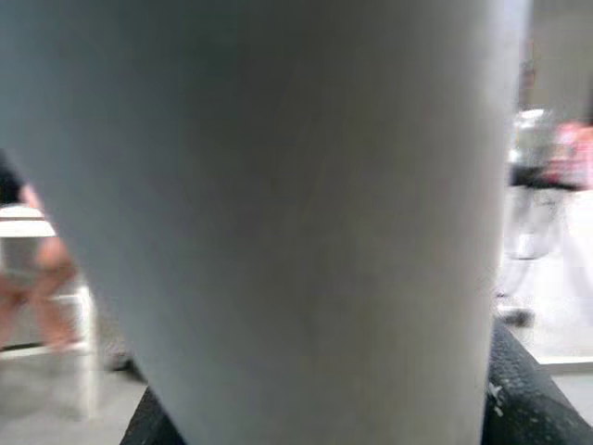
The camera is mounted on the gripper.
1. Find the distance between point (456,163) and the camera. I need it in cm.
Somewhere near 5.1 centimeters.
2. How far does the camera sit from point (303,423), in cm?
The camera is 6.4 centimeters from point (303,423).
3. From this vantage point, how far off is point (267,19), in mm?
Around 43 millimeters.
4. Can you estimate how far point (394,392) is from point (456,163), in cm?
It's about 3.8 centimeters.
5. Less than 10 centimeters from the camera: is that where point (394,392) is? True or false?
True.
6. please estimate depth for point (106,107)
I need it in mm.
47 millimeters or so.
